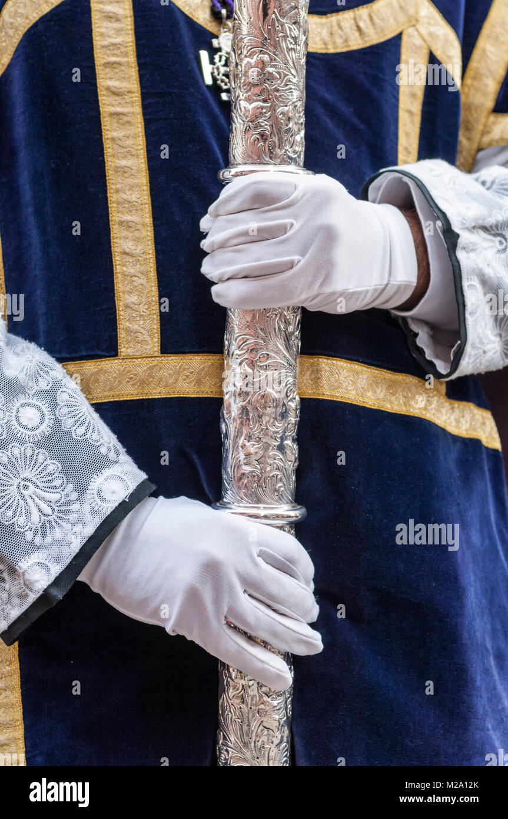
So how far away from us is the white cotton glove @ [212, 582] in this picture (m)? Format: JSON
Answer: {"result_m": 0.787}
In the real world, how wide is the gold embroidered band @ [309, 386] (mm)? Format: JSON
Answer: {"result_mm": 27}
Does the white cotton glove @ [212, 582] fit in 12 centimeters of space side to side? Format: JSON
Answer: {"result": true}
